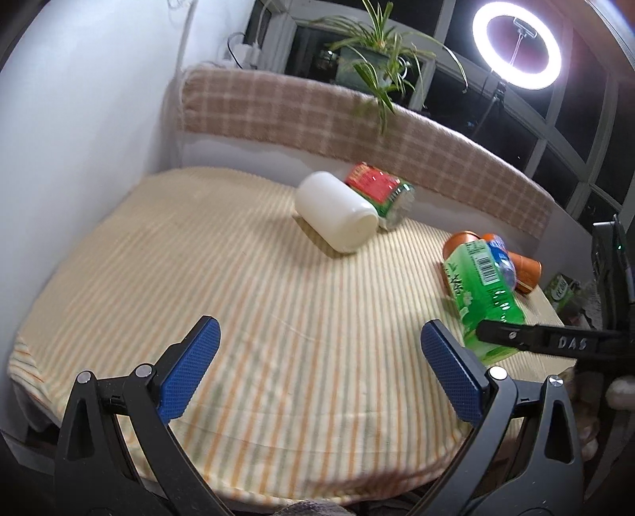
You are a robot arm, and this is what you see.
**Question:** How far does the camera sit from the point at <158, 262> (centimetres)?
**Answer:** Its depth is about 21.1 centimetres.

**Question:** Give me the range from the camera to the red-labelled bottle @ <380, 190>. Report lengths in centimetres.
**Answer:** I'd say 34.7 centimetres.

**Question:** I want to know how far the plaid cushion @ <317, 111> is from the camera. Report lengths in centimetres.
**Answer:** Roughly 37.9 centimetres.

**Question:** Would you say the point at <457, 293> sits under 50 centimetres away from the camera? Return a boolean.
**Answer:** true

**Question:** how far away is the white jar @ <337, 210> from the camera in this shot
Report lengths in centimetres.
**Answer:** It's 27.4 centimetres away.

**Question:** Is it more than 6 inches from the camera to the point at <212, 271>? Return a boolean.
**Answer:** true

